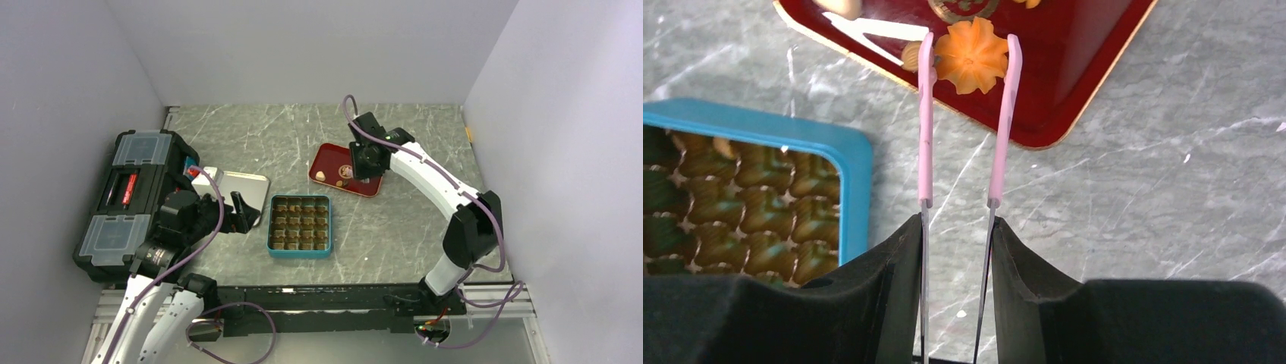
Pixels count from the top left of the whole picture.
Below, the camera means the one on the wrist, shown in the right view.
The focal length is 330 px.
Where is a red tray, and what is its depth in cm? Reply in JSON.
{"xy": [1083, 61], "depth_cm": 25.1}
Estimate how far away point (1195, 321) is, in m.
0.03
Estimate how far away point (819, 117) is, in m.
0.28
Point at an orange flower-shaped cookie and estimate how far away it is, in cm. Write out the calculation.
Position in the image: (971, 55)
Endpoints: (970, 22), (973, 92)
Size in the image = √((973 - 970)² + (92 - 22)²) = 70 px
Real size ≈ 3.8 cm
Depth = focal length · real size / size in the image = 330 · 3.8 / 70 = 17.9 cm
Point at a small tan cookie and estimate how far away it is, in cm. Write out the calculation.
Position in the image: (910, 55)
Endpoints: (908, 70), (912, 42)
Size in the image = √((912 - 908)² + (70 - 42)²) = 28 px
Real size ≈ 2.0 cm
Depth = focal length · real size / size in the image = 330 · 2.0 / 28 = 23.6 cm
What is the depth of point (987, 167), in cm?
28.9
